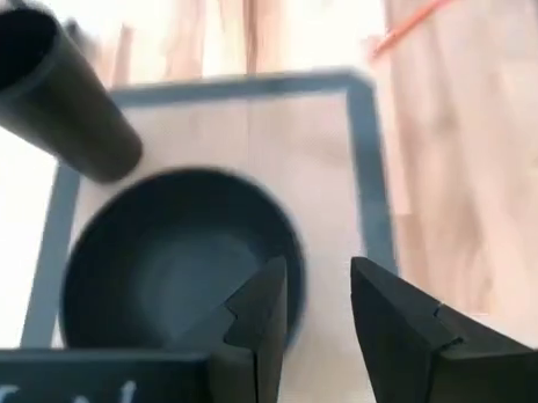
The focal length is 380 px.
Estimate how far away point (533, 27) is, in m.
0.374
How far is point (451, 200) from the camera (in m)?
0.310
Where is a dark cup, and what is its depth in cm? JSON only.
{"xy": [14, 71], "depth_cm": 25.7}
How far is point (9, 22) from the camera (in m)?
0.238
